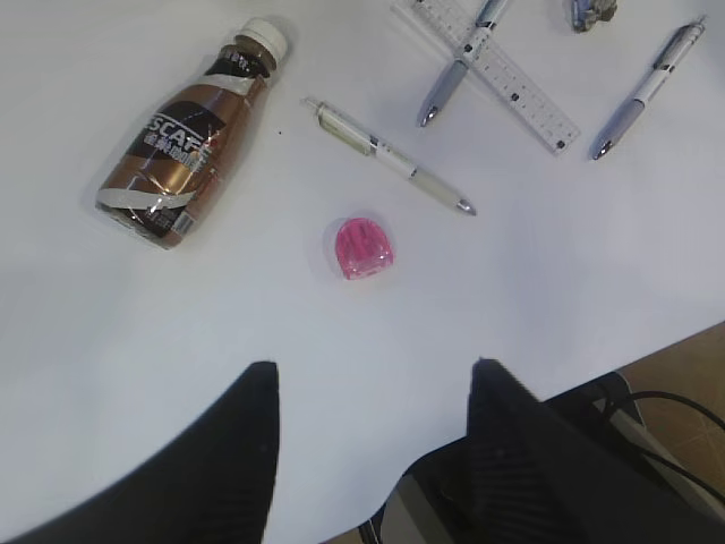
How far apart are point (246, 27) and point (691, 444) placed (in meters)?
1.42

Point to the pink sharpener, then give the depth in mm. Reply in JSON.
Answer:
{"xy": [363, 248], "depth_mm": 387}

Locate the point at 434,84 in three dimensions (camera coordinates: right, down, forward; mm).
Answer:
(53, -127, 421)

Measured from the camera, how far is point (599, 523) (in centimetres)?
6.4

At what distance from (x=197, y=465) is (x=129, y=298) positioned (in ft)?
1.11

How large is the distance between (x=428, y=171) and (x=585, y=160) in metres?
0.12

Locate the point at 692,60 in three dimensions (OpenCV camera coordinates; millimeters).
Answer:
(256, -150, 438)

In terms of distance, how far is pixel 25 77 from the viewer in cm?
40.0

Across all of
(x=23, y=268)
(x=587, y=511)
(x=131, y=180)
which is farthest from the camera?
(x=23, y=268)

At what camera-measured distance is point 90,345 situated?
0.38m

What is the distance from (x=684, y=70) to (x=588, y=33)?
0.265ft

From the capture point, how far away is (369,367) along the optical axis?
0.39 m

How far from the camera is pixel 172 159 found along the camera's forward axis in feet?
1.13

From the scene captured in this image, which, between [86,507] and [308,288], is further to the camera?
[308,288]

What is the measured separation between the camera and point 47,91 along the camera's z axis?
1.313 feet

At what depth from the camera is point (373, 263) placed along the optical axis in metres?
0.39

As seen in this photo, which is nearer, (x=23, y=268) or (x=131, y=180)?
(x=131, y=180)

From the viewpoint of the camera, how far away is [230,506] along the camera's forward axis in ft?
0.28
